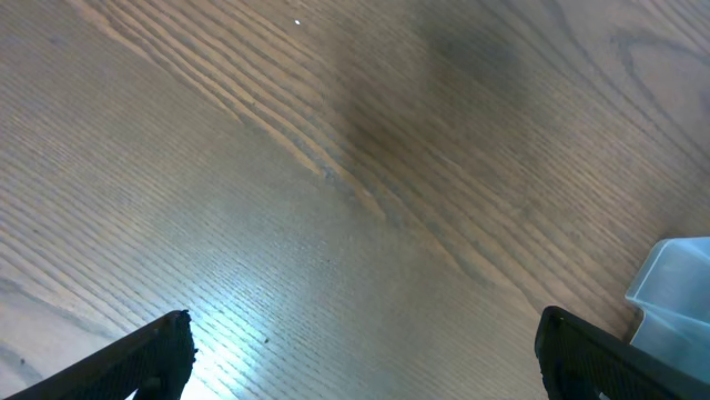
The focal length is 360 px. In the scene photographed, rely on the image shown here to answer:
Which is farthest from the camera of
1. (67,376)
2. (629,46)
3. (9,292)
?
(629,46)

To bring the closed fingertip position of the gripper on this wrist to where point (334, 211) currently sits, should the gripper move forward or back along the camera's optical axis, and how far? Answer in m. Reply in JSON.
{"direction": "forward", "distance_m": 0.189}

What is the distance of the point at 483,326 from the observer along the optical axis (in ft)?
0.957

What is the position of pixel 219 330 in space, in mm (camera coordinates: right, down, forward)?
(-105, 98, 271)

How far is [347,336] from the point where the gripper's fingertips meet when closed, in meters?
0.199

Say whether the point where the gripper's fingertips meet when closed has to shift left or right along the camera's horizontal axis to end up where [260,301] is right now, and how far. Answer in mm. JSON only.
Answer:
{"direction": "left", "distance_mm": 74}

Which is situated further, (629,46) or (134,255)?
(629,46)

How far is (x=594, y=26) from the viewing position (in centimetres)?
31.6

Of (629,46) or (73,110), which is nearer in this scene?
(73,110)

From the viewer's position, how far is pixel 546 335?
0.282 feet

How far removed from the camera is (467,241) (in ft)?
0.964

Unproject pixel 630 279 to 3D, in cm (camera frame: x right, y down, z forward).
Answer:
(23.4, 6.7, 30.7)

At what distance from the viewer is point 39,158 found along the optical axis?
10.44 inches

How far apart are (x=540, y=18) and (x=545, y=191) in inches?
5.96

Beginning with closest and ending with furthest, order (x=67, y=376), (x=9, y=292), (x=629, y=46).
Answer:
(x=67, y=376), (x=9, y=292), (x=629, y=46)

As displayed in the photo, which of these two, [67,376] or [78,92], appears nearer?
[67,376]

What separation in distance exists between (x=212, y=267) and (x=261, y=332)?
0.204 feet

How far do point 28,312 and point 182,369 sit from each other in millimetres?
256

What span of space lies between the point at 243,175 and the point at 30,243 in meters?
0.161

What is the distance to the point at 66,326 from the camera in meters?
0.261

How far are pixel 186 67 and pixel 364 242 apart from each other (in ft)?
0.639

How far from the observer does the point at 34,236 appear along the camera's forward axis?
262 mm

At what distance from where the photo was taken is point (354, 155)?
0.946 feet

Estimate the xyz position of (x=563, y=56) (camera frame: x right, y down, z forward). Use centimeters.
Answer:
(17.8, -12.6, 31.1)

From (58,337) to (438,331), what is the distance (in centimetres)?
28.5

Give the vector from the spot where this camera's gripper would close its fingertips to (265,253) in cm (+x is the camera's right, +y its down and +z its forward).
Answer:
(-7.0, 0.7, 18.2)

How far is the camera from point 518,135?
0.995 feet
